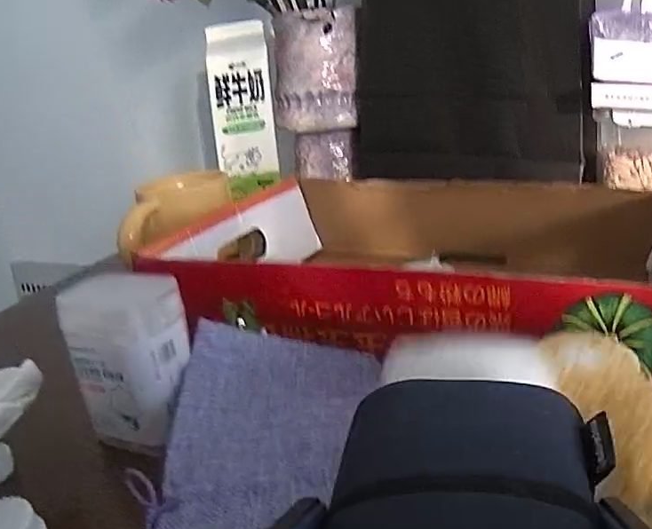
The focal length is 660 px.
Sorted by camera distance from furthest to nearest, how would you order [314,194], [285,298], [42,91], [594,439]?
[42,91] → [314,194] → [285,298] → [594,439]

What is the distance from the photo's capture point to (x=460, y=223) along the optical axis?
544 millimetres

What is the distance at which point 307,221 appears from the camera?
599 mm

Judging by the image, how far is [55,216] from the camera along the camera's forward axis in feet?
4.213

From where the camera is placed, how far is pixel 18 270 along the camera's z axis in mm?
1413

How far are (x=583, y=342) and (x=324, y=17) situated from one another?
0.587 meters

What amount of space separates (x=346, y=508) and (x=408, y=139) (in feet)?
2.133

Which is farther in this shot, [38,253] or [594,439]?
[38,253]

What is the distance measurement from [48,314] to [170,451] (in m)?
0.344

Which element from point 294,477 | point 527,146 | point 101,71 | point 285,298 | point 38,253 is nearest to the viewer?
point 294,477

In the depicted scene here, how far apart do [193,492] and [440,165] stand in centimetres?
54.8

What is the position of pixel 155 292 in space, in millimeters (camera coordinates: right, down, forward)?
(-83, 12, 312)

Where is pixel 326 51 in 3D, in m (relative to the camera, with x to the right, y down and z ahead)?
(-0.007, -0.248, 0.745)

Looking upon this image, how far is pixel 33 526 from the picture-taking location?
0.255 metres

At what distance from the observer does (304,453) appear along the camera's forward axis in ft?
0.863

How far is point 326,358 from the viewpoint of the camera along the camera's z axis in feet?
1.103

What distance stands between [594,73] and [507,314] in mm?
381

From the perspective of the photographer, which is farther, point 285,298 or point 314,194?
point 314,194

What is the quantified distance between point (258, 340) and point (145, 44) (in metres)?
0.855

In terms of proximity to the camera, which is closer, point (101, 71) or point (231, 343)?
point (231, 343)

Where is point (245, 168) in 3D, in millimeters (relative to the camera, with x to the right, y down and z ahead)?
(-98, -116, 787)

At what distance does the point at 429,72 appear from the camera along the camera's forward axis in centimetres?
70.2

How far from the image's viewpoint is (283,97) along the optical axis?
0.780m
